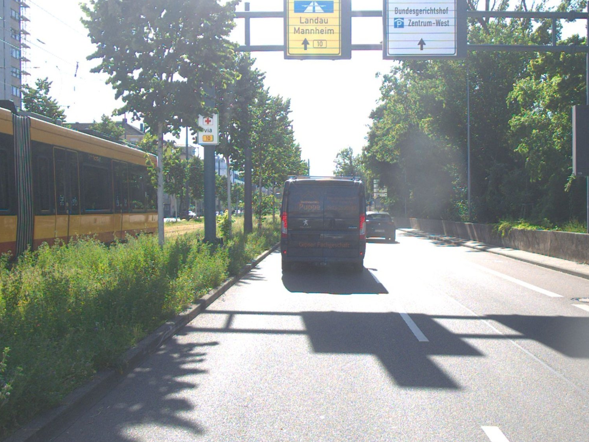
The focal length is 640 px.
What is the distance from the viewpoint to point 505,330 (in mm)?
8167

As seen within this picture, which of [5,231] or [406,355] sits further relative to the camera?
[5,231]

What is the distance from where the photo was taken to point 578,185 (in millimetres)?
24225

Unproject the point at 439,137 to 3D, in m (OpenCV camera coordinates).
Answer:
(8.36, -4.59, 36.46)

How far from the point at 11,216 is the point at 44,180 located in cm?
168

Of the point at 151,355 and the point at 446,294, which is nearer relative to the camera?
the point at 151,355

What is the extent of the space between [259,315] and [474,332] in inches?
117

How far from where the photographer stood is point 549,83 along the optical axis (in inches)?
868

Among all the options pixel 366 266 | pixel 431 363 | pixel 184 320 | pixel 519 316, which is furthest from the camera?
pixel 366 266

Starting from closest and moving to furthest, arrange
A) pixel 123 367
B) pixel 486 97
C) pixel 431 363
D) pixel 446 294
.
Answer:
pixel 123 367 → pixel 431 363 → pixel 446 294 → pixel 486 97

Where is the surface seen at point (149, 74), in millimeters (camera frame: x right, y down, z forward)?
(-2939, -2828, 13090)

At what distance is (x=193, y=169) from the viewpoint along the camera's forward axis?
7306 cm

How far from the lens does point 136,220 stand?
71.4ft

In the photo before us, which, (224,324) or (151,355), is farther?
(224,324)

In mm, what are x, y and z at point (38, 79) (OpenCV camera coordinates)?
(-13275, -7006, 33745)

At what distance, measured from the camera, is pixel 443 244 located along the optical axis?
90.6 feet

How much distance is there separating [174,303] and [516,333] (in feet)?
14.6

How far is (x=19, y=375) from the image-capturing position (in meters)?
4.22

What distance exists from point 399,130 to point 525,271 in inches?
1180

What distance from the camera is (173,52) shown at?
12.5 meters

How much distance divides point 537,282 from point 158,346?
934cm

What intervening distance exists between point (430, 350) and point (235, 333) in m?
2.37

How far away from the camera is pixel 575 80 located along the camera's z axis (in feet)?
65.3
